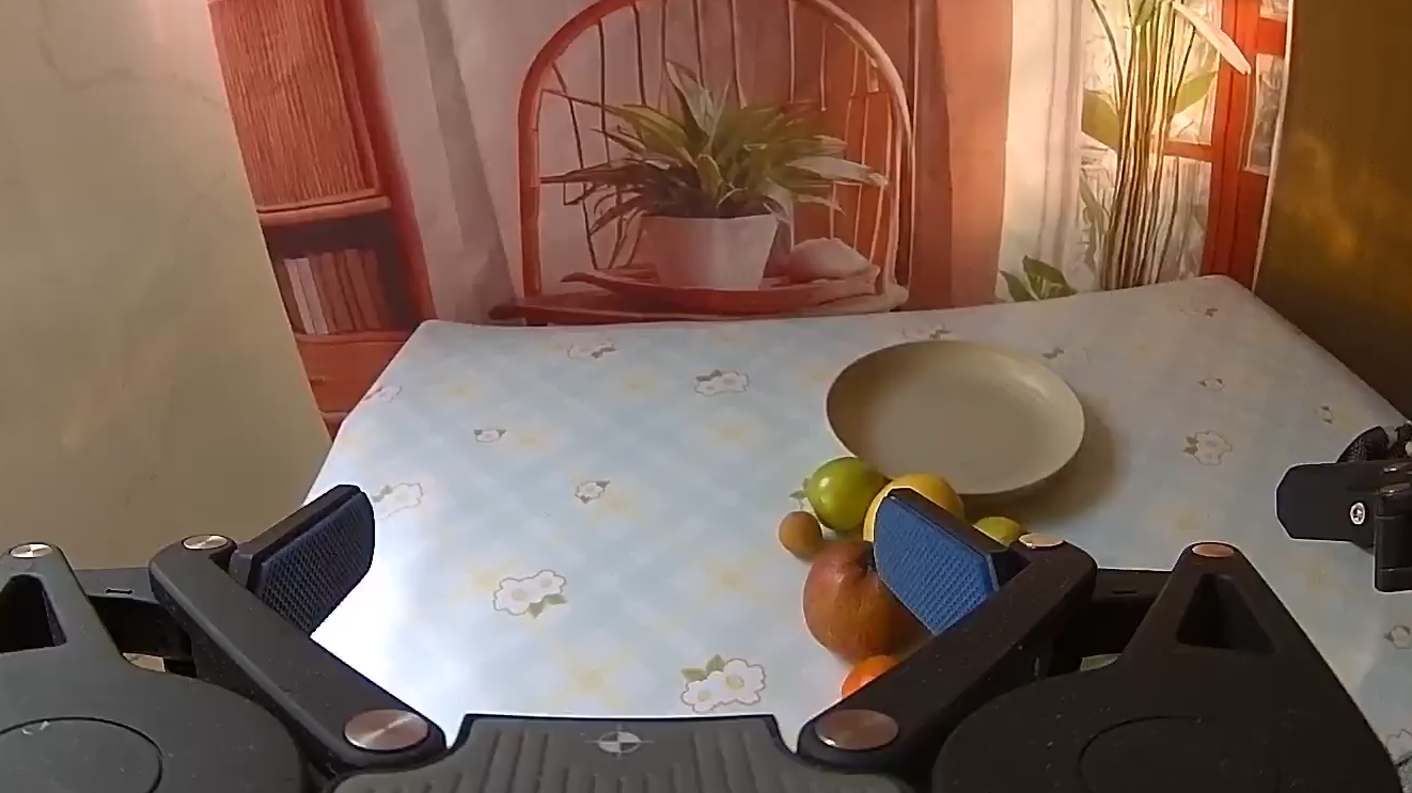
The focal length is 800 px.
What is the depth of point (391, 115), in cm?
80.0
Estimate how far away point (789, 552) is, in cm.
47.3
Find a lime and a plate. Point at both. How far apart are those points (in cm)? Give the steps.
Lime: pixel (841, 491), depth ≈ 46.5 cm
Plate: pixel (989, 419), depth ≈ 55.1 cm
Difference across the image ≈ 14.5 cm
Depth difference = 55.1 - 46.5 = 8.6 cm
Distance = √(difference across the image² + depth difference²) = √(14.5² + 8.6²) = 16.9 cm
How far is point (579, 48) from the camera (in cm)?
75.5
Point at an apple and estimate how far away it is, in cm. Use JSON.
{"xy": [852, 612], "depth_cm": 37.0}
